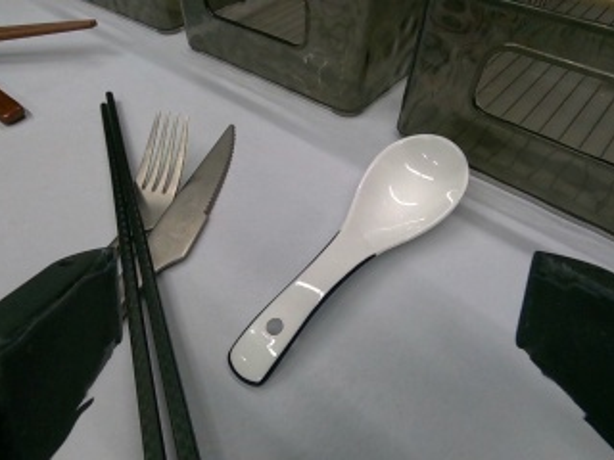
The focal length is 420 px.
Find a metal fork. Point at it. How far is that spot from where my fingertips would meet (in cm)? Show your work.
Where the fingertips would meet: pixel (309, 254), depth ≈ 11.2 cm
Metal fork: pixel (156, 179), depth ≈ 20.4 cm
Forward = object depth - fingertip depth = 20.4 - 11.2 = 9.2 cm
Right of the fingertips ≈ -6.7 cm
Down from the fingertips ≈ -3.2 cm
Straight-line distance = √(forward² + right² + down²) = √(9.2² + (-6.7)² + (-3.2)²) = 11.8 cm
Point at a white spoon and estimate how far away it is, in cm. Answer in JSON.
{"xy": [413, 184], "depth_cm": 18.2}
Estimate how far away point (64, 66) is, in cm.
29.8
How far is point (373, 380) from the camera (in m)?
0.142
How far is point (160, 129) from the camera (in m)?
0.207
